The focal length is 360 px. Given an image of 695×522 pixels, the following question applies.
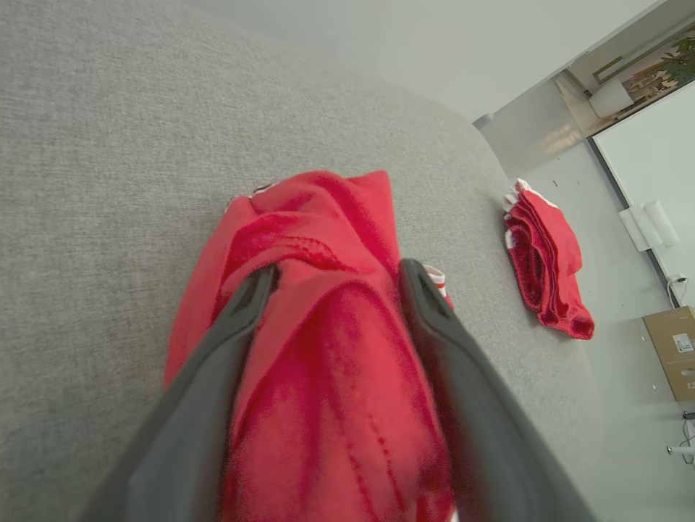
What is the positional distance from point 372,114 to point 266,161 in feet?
0.520

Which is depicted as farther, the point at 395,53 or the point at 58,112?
the point at 395,53

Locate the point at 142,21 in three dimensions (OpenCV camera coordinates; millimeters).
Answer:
(-121, -142, 192)

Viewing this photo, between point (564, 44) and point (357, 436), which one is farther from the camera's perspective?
point (564, 44)

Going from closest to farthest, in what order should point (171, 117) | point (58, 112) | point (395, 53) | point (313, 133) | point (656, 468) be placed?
point (58, 112) → point (171, 117) → point (313, 133) → point (395, 53) → point (656, 468)

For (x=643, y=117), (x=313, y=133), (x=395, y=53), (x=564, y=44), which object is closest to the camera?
(x=313, y=133)

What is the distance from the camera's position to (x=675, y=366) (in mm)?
1988

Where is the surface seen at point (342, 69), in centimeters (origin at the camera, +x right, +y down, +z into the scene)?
(-0.5, -18.6, 33.5)

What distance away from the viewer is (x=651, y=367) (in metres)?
1.909

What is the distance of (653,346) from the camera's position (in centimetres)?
206.7

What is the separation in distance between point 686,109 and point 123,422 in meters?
3.836

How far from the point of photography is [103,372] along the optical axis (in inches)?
4.67

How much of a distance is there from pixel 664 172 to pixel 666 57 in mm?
1352

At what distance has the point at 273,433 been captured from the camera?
0.072m

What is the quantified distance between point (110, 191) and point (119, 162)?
0.63 inches

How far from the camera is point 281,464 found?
0.071 metres

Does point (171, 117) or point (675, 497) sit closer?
point (171, 117)

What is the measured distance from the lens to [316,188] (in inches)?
4.49

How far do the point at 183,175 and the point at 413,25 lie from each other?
2.114 ft

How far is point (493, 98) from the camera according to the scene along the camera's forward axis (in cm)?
94.9

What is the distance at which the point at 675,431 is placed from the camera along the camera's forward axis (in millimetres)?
1790

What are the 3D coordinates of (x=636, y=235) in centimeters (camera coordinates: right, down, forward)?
(221.9, -19.4, 276.2)

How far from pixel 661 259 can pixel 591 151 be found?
41.74 inches
